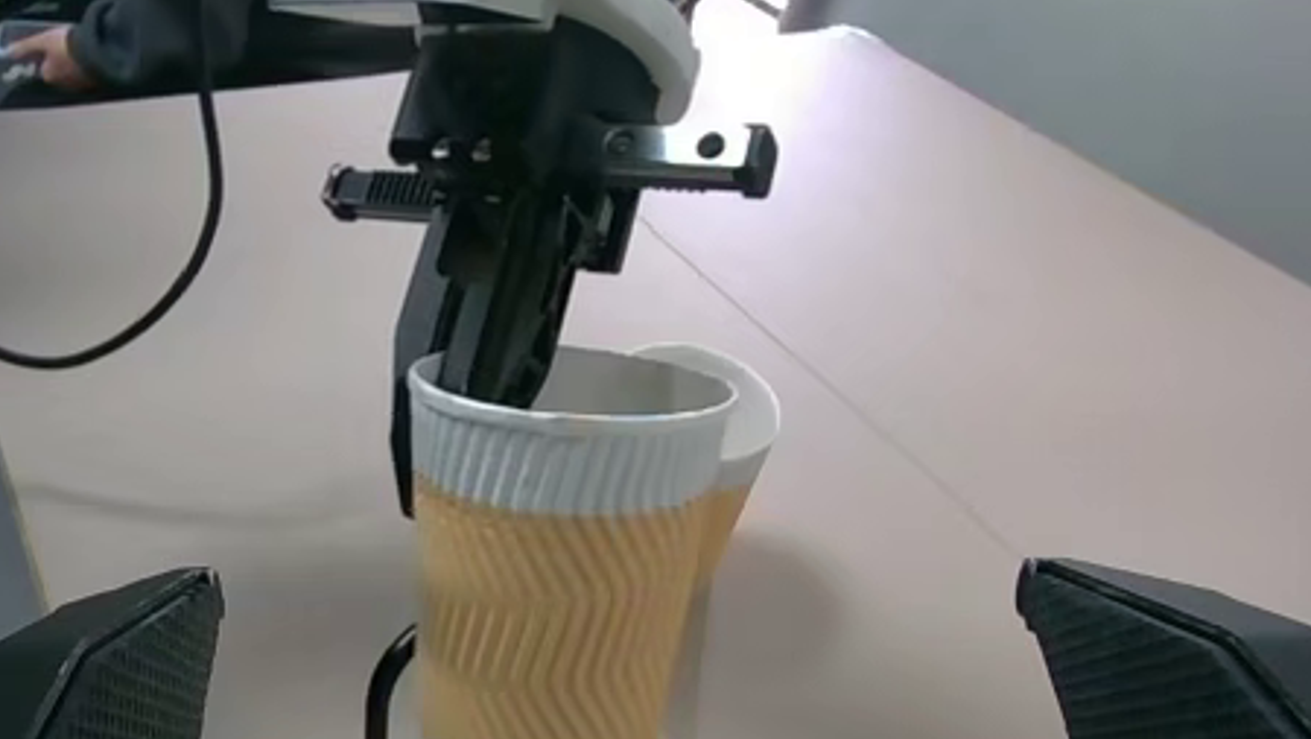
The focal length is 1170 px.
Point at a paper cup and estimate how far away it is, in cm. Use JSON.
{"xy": [559, 512], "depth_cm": 22.5}
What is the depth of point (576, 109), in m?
0.241
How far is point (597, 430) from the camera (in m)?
0.216
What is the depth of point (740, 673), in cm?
44.7
